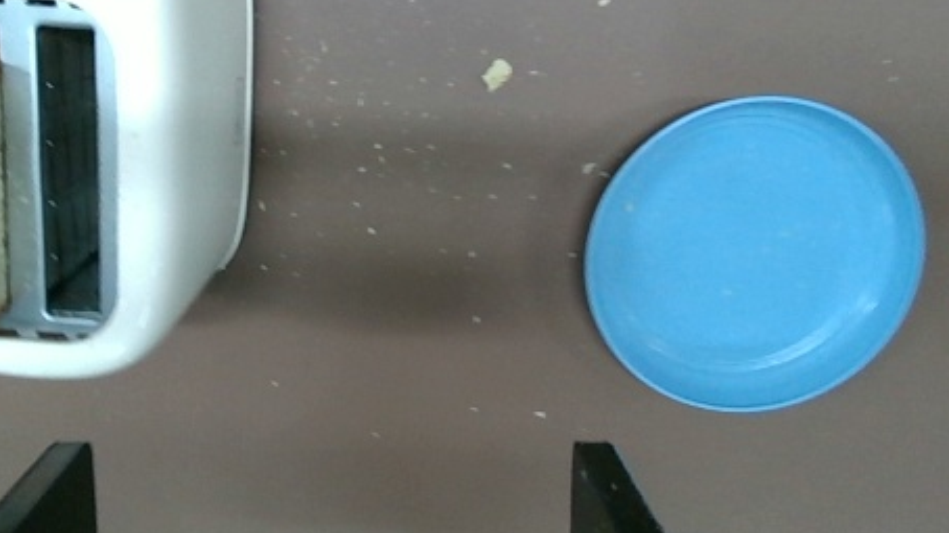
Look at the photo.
Would you say the blue plate seen at 753,249 is wider than 40 centimetres? Yes or no?
Answer:
no
Checking: how far is the blue plate seen at 753,249 from my camera right now?
Answer:
49.8 centimetres
